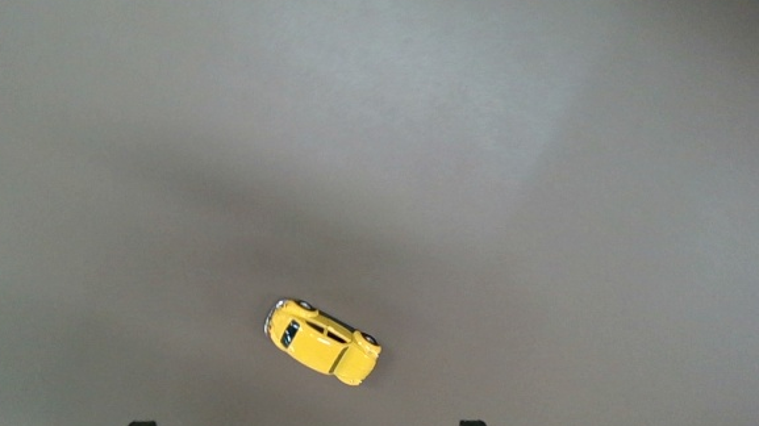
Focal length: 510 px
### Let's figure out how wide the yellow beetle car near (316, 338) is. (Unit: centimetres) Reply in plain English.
From the image, the width of the yellow beetle car near (316, 338) is estimated at 5.0 cm.

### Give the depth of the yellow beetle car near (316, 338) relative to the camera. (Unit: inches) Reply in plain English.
In this image, the depth of the yellow beetle car near (316, 338) is roughly 17.7 in.

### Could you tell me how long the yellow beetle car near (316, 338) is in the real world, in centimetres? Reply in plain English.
The actual length of the yellow beetle car near (316, 338) is close to 10.7 cm.

